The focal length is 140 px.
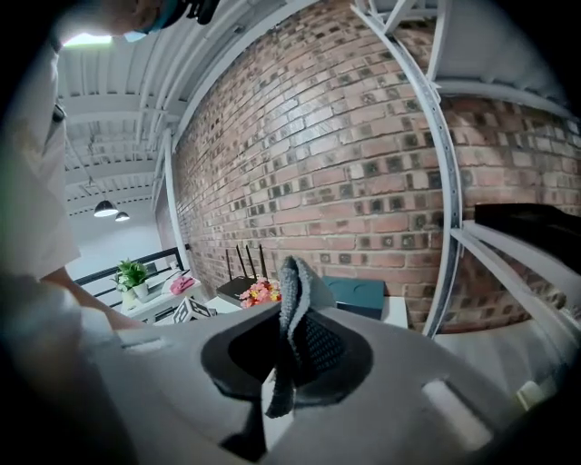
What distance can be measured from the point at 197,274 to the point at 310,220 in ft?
6.367

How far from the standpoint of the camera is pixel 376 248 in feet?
1.373

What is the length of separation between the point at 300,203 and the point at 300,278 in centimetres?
47.0

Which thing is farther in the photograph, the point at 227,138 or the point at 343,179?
the point at 227,138

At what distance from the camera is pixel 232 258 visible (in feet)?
3.112

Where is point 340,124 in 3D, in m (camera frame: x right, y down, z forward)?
(0.167, -0.372, 0.384)

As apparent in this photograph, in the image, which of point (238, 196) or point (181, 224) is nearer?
point (238, 196)

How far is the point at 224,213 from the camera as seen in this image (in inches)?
34.83

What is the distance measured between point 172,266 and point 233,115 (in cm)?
153.4

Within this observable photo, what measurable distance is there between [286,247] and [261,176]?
0.361 m

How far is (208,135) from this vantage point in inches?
33.35

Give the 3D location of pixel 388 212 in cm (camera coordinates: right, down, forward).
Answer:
(30.0, -6.3, 37.6)

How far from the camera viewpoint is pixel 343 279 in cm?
49.6

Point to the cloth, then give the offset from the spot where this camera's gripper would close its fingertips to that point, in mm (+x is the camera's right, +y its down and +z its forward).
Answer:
(297, 278), offset (11, -19, -7)

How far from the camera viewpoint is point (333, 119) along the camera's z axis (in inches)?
15.43

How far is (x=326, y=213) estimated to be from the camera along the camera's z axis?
19.41 inches

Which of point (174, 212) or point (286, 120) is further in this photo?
point (174, 212)

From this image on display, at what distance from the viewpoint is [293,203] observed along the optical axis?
22.18 inches
